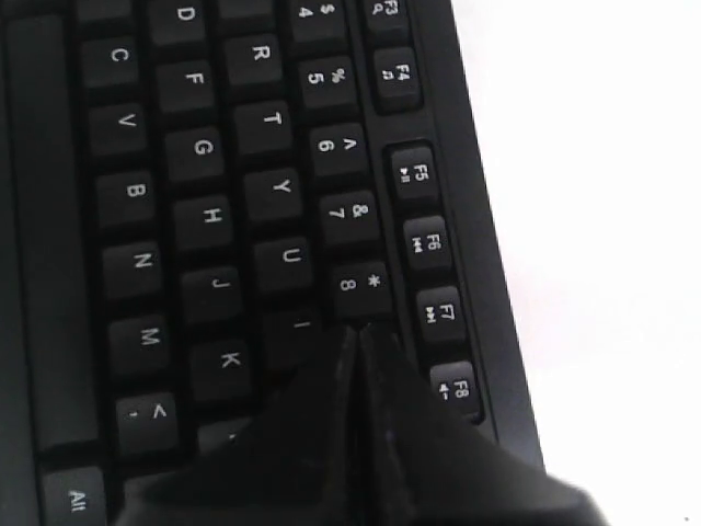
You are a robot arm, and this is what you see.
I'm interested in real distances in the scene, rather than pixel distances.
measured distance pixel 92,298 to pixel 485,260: 10.0cm
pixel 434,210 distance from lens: 14.0cm
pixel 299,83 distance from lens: 14.3cm
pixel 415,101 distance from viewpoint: 14.5cm
